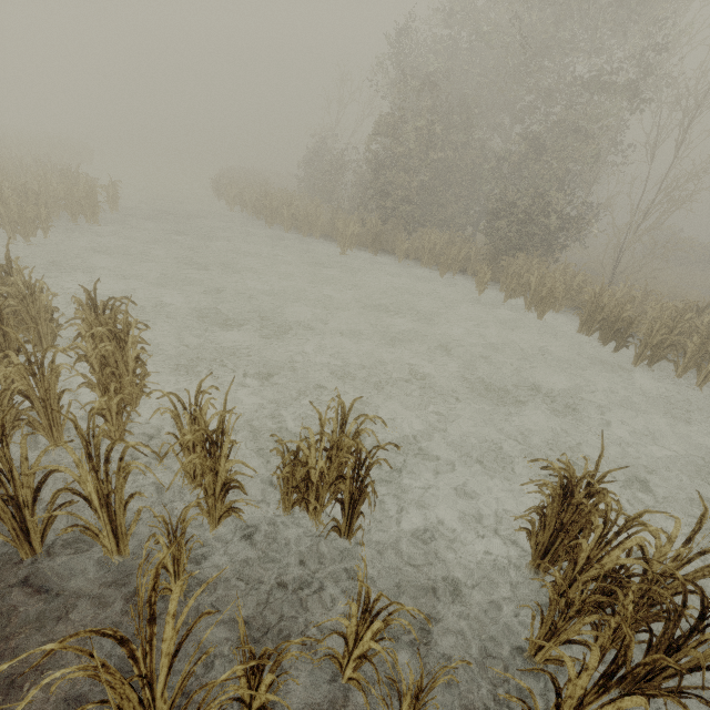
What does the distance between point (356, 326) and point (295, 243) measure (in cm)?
1000

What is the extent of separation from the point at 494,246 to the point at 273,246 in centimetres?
1092

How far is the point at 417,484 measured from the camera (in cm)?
555

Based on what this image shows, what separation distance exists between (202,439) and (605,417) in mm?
8553

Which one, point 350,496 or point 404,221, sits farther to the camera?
point 404,221

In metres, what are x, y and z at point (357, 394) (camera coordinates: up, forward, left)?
(-0.83, 7.50, -0.06)

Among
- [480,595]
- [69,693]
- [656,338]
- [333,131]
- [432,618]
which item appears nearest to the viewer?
[69,693]

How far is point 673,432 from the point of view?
8.02m

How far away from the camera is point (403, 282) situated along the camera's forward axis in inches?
610

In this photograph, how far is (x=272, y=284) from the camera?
12.8 meters

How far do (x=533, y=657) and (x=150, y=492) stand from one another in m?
4.81

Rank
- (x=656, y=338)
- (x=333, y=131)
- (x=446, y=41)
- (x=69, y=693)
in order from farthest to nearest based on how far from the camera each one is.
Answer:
(x=333, y=131) → (x=446, y=41) → (x=656, y=338) → (x=69, y=693)

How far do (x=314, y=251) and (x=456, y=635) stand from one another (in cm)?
1661

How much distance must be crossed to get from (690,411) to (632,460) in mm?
3823

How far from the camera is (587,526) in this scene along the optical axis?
3777 millimetres

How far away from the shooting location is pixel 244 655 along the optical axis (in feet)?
8.27

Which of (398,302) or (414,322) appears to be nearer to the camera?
(414,322)

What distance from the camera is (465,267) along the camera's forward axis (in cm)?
1933

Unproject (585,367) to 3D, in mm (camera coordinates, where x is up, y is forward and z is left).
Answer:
(-374, 10414, -6753)

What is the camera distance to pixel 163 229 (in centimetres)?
1702

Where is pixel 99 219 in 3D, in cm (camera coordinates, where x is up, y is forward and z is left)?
(639, 1670, 1203)

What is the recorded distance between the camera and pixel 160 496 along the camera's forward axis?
4652mm

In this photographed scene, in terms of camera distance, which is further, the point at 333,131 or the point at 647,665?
the point at 333,131
